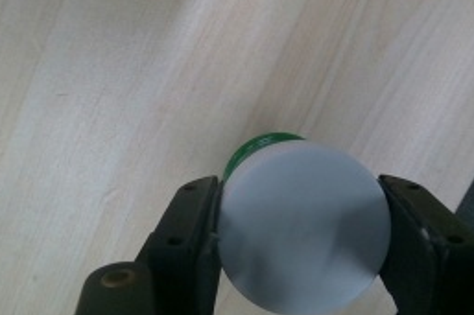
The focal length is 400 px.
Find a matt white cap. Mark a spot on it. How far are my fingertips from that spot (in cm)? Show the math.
Where the fingertips would meet: at (294, 209), depth: about 11.4 cm
Matt white cap: at (303, 238), depth: about 9.1 cm
Forward = object depth - fingertip depth = 9.1 - 11.4 = -2.3 cm
Right of the fingertips: about 0.0 cm
Down from the fingertips: about 0.5 cm
Total distance = sqrt(forward^2 + right^2 + down^2) = sqrt((-2.3)^2 + 0.0^2 + 0.5^2) = 2.4 cm
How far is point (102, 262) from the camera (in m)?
0.173
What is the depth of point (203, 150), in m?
0.168
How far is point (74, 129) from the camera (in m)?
0.159
